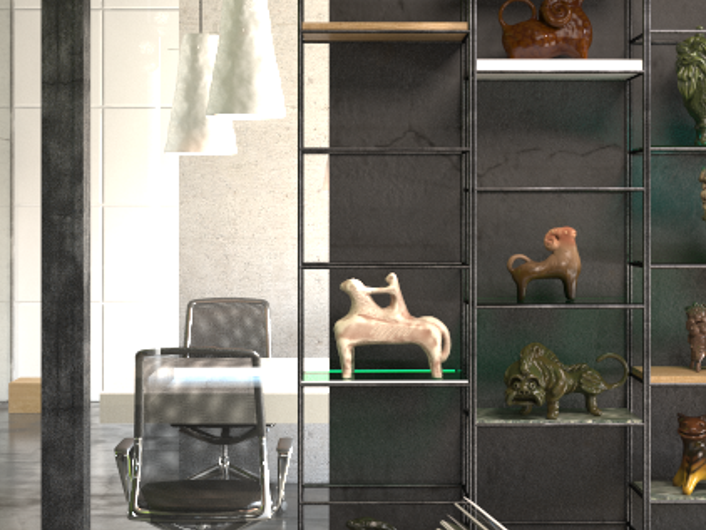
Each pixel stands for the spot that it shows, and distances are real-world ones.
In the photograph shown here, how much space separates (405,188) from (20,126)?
1.20 m

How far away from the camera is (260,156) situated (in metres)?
4.54

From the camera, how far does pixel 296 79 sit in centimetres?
453

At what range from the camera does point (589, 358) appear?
4.50 m

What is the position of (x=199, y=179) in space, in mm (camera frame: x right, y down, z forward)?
(-470, -263, 4542)

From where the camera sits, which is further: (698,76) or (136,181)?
(136,181)

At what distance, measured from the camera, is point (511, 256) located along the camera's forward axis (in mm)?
4490

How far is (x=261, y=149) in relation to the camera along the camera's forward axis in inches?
179

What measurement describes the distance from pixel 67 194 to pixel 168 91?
44cm

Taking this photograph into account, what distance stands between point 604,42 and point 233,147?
3.86 feet

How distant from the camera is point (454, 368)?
4502 millimetres

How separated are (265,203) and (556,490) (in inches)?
49.1

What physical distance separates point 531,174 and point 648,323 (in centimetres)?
59

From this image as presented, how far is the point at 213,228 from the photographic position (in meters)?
4.55

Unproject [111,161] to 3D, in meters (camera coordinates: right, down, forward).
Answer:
(-0.74, -0.32, 4.54)

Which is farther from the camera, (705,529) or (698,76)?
(705,529)

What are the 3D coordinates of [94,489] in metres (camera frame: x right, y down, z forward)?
(-0.79, 0.69, 4.58)

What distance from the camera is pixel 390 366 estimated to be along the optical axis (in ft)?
14.8

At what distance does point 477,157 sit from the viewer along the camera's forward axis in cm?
448

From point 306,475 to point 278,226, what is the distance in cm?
77
